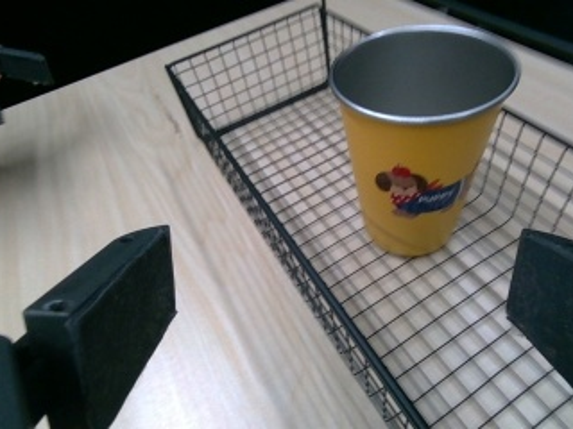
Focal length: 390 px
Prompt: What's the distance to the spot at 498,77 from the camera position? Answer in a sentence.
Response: Relative to the camera, the spot at 498,77 sits at a depth of 7.3 inches.

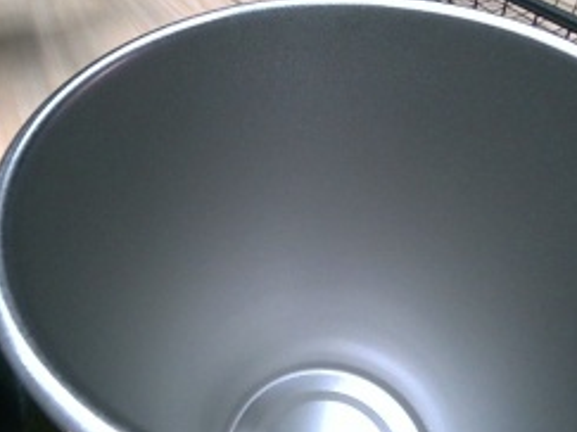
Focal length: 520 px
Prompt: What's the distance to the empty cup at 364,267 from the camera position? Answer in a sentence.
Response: Relative to the camera, the empty cup at 364,267 sits at a depth of 4.2 inches.

